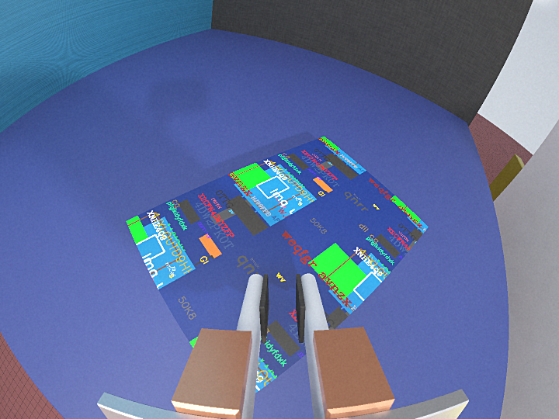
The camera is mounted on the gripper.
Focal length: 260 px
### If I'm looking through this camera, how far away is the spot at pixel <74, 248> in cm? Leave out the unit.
16.7

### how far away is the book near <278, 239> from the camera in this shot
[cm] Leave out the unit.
17.9

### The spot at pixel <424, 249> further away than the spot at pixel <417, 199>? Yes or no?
No.

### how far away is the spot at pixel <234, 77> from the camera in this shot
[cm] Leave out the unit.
39.5

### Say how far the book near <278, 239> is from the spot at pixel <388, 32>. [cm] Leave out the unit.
57.5

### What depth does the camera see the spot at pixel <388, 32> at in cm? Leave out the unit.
45.9

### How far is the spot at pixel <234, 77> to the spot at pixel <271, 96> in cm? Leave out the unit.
9.1

